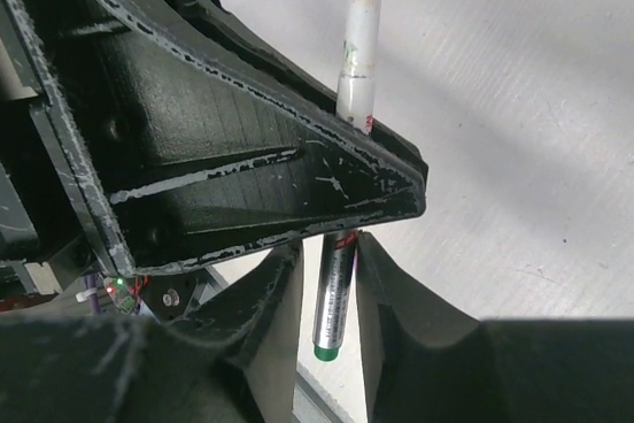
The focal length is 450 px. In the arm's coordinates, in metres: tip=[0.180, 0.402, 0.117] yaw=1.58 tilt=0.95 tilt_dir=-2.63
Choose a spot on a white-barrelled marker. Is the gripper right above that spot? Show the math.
White-barrelled marker: pixel (356, 85)
Spot straight below the gripper: (329, 242)
Offset right in the image ≈ 0.024 m
Offset up in the image ≈ 0.047 m
Image right, in the arm's axes = (cos(yaw), sin(yaw)) = (cos(1.58), sin(1.58)) = (-0.009, 1.000)
Image up, in the arm's axes = (-sin(yaw), cos(yaw)) = (-1.000, -0.009)
Move = offset right * image right + offset up * image up = 0.024 * (-0.009, 1.000) + 0.047 * (-1.000, -0.009) = (-0.047, 0.024) m
New position = tip + move = (0.180, 0.402) + (-0.047, 0.024) = (0.133, 0.426) m
Distance to move = sqrt((-0.047)^2 + 0.024^2) = 0.053 m
Lined up (within 0.02 m)? 0.053 >= 0.02, so no
